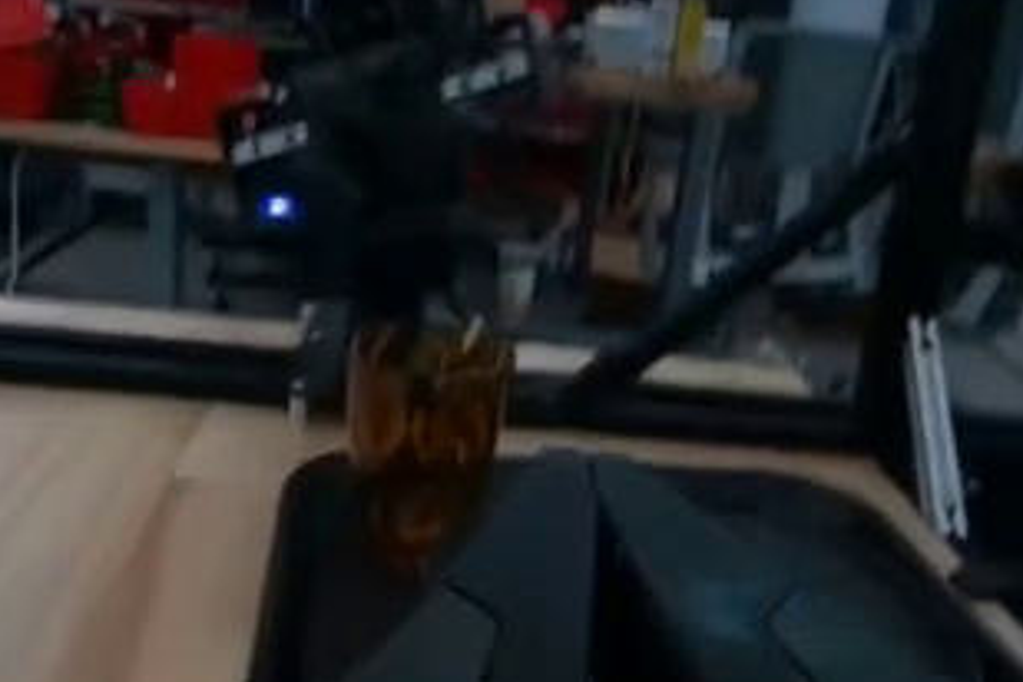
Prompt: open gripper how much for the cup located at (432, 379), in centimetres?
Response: 7.6

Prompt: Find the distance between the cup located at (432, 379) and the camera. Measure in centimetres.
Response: 55.1

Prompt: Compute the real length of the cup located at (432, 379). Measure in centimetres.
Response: 12.7

